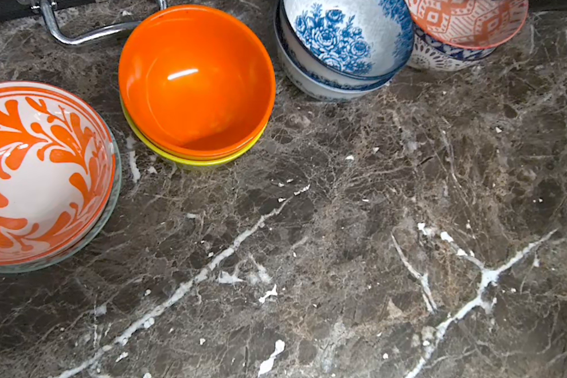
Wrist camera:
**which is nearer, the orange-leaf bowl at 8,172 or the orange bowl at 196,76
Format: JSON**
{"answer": "orange-leaf bowl"}

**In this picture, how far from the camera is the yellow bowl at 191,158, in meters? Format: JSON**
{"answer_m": 0.265}

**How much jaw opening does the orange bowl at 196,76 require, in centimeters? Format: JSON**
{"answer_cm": 11.1}

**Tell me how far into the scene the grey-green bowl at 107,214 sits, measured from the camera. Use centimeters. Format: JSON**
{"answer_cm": 24.3}

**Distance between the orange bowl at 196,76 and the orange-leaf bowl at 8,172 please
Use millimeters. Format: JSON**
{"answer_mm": 151}

